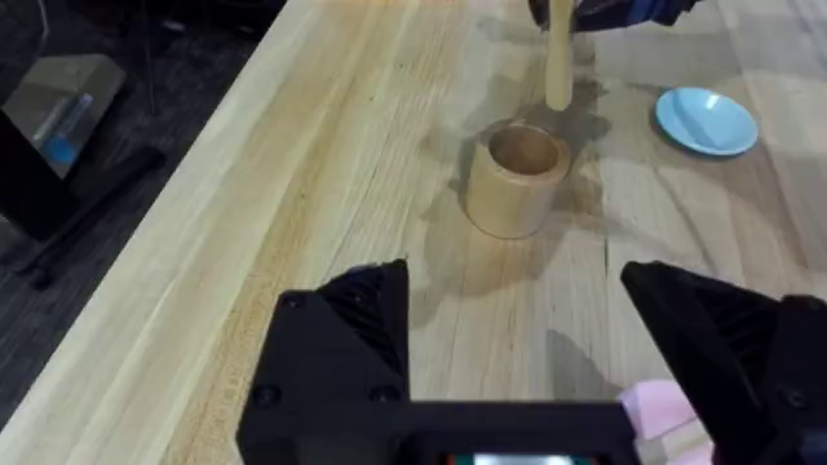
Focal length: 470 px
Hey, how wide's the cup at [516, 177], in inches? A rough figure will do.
2in
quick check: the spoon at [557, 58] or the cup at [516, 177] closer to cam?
the spoon
